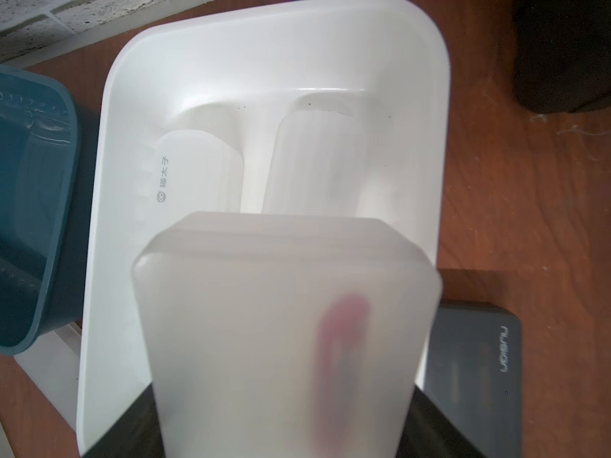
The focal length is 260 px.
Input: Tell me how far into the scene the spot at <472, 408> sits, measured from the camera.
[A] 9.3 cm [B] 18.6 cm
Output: [B] 18.6 cm
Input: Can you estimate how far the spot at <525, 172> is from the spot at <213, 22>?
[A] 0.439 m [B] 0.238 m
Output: [B] 0.238 m
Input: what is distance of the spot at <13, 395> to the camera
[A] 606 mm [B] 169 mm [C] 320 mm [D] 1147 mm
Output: [C] 320 mm
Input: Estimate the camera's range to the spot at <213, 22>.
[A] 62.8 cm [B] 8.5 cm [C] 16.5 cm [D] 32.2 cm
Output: [C] 16.5 cm
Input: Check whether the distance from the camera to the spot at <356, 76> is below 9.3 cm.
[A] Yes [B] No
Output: [B] No
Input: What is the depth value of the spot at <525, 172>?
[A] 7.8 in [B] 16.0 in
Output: [A] 7.8 in
